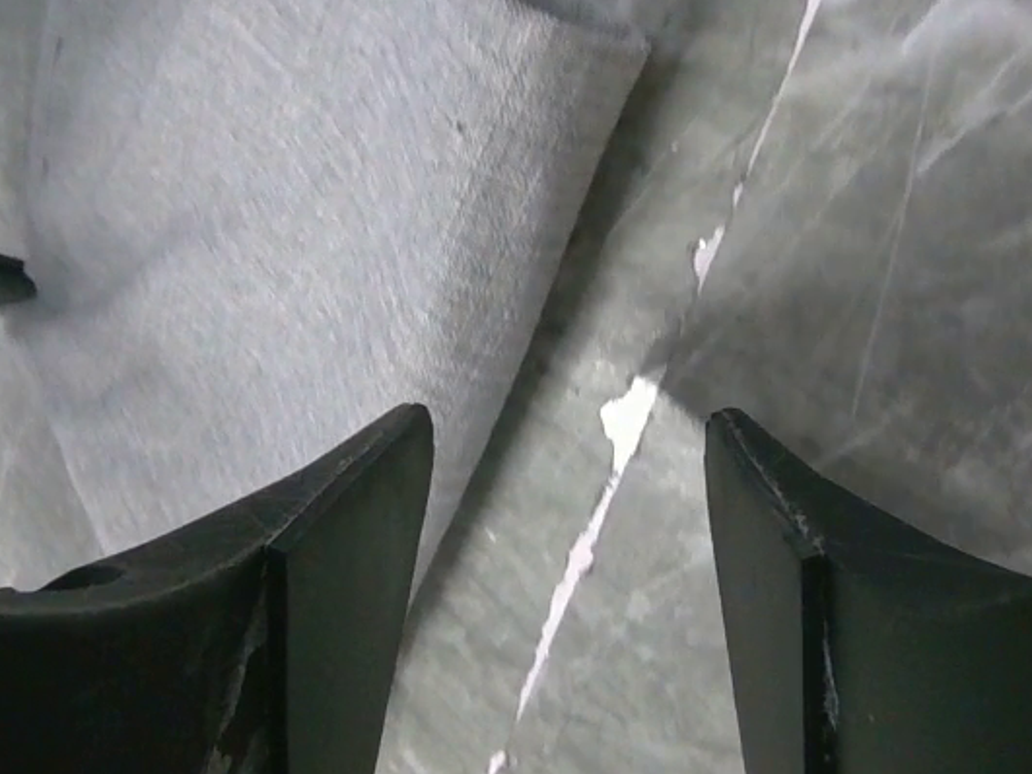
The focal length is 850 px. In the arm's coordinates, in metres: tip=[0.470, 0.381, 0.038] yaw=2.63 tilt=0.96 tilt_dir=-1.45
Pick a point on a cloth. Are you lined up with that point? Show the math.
Cloth: at (331, 90)
Spot straight below the gripper: (642, 402)
Error right in the image: about -0.085 m
Error up in the image: about 0.064 m
Image right, in the arm's axes = (cos(yaw), sin(yaw)) = (cos(2.63), sin(2.63)) = (-0.872, 0.490)
Image up, in the arm's axes = (-sin(yaw), cos(yaw)) = (-0.490, -0.872)
Move = error right * image right + error up * image up = -0.085 * (-0.872, 0.490) + 0.064 * (-0.490, -0.872) = (0.043, -0.097) m
New position = tip + move = (0.470, 0.381) + (0.043, -0.097) = (0.513, 0.284) m
Distance to move = sqrt(0.043^2 + (-0.097)^2) = 0.106 m
Lined up (within 0.02 m)? 0.106 >= 0.02, so no
